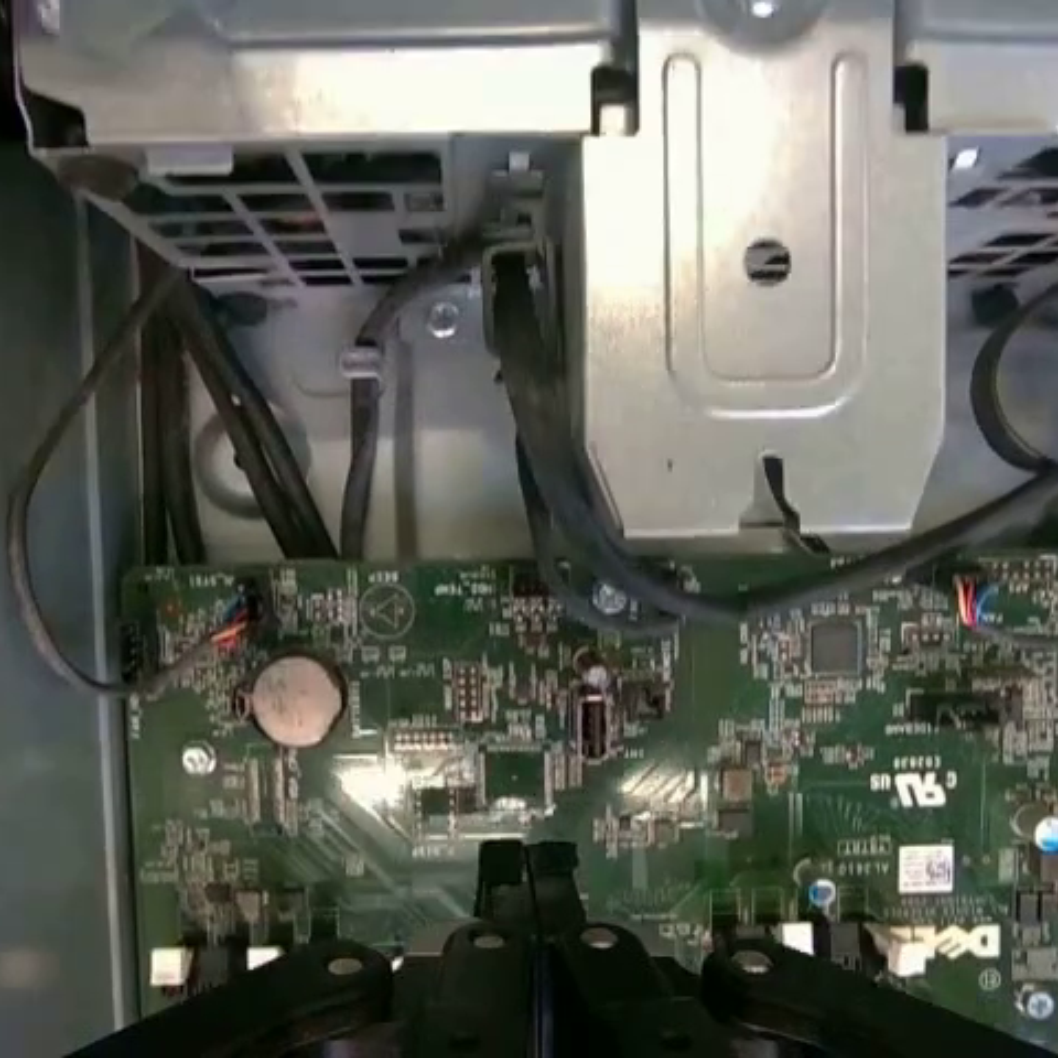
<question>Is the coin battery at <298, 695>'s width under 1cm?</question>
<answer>Nope.</answer>
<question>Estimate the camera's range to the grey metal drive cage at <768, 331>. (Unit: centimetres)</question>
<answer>Around 11.4cm.</answer>
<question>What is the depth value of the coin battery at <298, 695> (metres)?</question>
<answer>I'd estimate 0.193m.</answer>
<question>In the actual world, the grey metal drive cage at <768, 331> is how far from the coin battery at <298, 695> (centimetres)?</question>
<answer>12.7cm or so.</answer>
